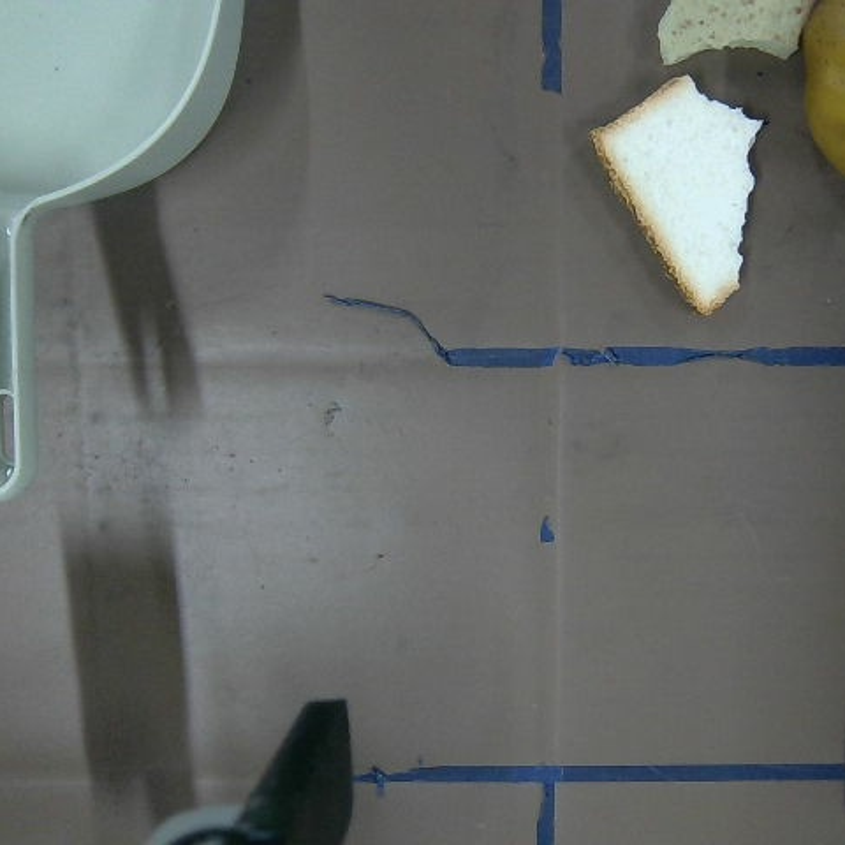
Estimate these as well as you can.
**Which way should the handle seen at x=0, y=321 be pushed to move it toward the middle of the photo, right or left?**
Right

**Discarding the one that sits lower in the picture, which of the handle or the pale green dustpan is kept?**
The pale green dustpan

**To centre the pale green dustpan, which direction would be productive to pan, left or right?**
Left

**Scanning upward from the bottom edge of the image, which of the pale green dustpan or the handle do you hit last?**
The pale green dustpan

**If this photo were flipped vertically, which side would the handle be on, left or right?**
Left

